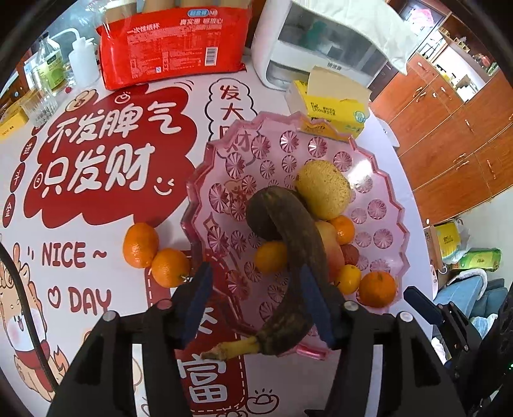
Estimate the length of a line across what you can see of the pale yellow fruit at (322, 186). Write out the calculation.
True span ≈ 6.9 cm
Endpoints: (307, 162), (340, 214)
Apparent span = √((340 − 307)² + (214 − 162)²) = 62 px
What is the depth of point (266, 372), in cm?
18.0
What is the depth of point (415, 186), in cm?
128.4
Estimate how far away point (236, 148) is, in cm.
19.9
